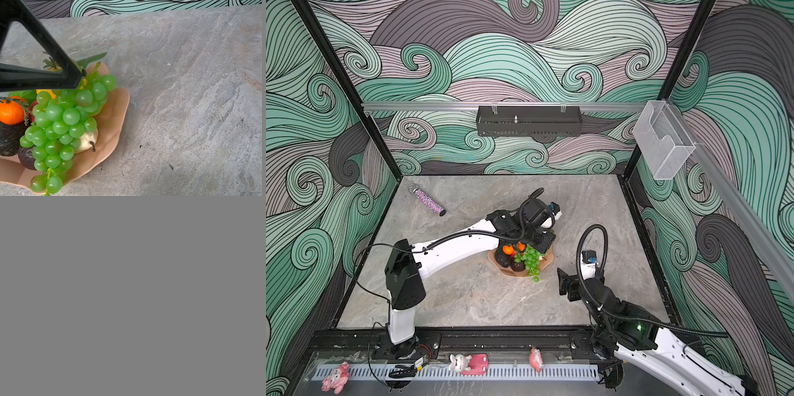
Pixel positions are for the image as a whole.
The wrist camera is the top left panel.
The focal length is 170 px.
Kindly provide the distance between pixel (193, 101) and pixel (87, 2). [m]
about 0.524 m
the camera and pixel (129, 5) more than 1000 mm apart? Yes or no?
no
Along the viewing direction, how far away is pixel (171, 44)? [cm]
about 47.0 cm
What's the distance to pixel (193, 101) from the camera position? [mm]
about 343 mm
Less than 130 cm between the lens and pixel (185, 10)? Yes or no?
yes
